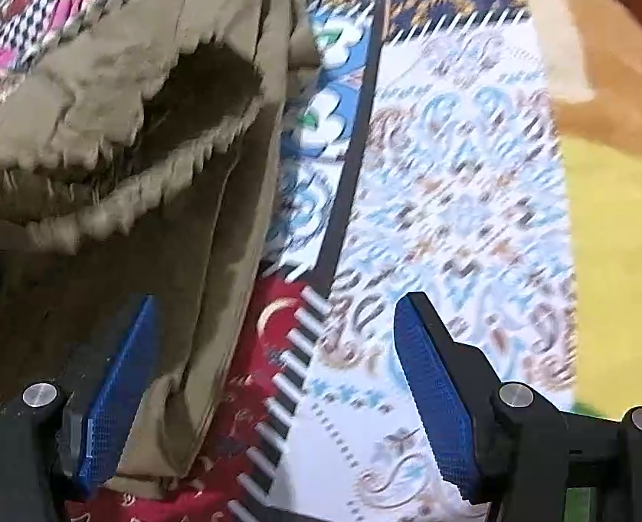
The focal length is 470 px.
Measured from the camera, the spot at column 240, row 434 is 0.158 m away.
The Euclidean distance from the spot at column 495, row 305 to the spot at column 475, row 103 measures 0.113 m.
The estimated depth of the spot at column 377, row 239 from the camera is 0.207 m.
From the lens, the spot at column 428, row 146 is about 0.229 m away.
From the spot at column 240, row 434 to the spot at column 377, row 239 it is 0.100 m.
